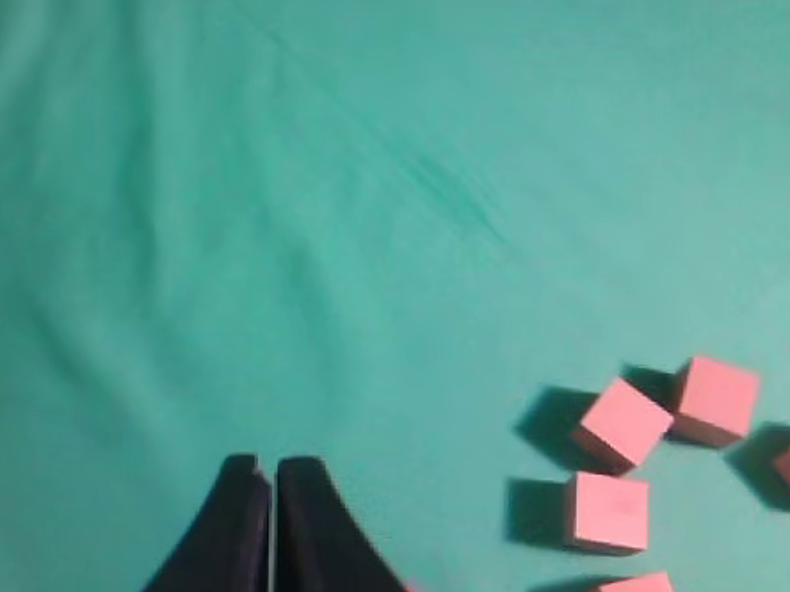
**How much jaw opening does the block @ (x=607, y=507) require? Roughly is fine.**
4 centimetres

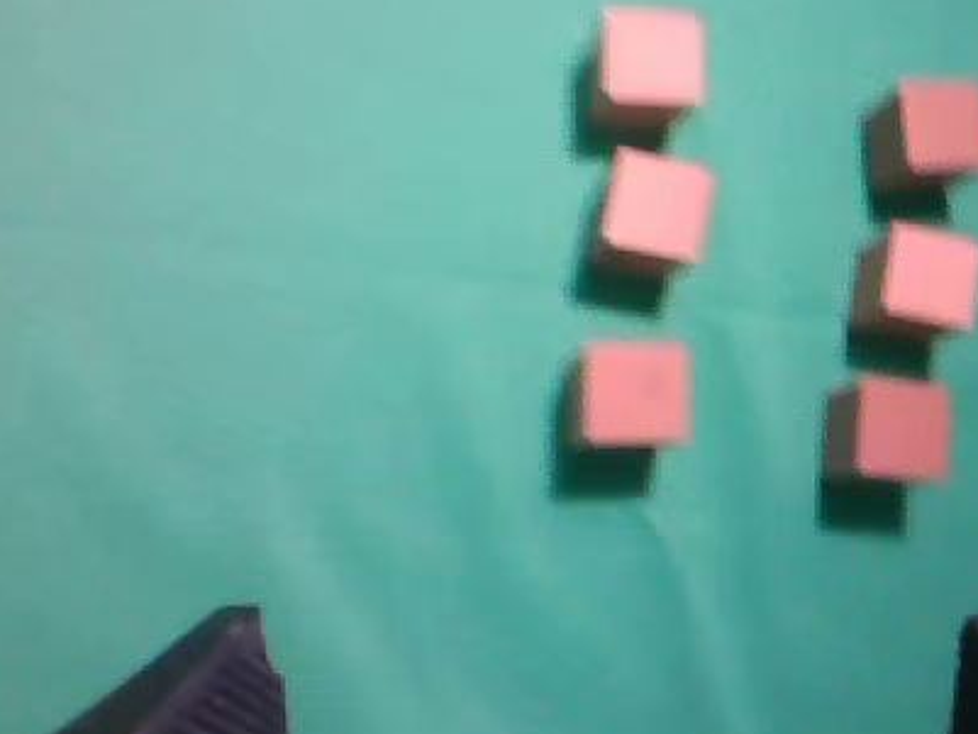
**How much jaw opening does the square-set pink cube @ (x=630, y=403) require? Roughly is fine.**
3 centimetres

